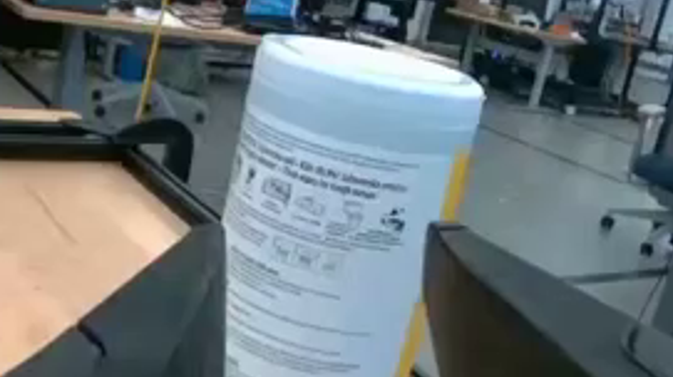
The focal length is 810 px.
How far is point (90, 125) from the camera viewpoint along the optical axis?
0.831 m

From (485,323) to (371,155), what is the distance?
24.6cm

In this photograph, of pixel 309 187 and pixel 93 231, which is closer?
pixel 309 187

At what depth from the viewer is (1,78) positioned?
12.425 feet

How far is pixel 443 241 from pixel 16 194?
63.3 cm

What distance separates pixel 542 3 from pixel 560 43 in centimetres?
29.1

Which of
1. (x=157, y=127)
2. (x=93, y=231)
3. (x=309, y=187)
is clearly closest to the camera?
(x=309, y=187)

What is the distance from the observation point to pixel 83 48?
102.23 inches

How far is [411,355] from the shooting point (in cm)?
38.6

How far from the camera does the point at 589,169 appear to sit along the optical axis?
5207 millimetres

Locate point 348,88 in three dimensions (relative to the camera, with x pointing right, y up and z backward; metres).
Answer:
(0.004, 0.041, -0.327)

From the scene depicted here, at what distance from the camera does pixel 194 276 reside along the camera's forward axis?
0.086 metres

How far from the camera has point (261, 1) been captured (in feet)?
9.231

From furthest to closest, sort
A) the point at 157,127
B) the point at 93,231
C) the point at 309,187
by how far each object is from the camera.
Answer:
the point at 157,127 > the point at 93,231 > the point at 309,187

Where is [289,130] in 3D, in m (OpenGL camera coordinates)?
(-0.021, 0.025, -0.336)

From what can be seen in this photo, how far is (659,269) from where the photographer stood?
3714mm

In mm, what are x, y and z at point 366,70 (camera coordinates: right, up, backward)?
(12, 49, -333)

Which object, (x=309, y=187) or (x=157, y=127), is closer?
(x=309, y=187)

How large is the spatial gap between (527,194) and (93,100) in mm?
2339

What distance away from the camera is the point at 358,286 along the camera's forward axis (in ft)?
1.144

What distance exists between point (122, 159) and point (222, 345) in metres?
0.739
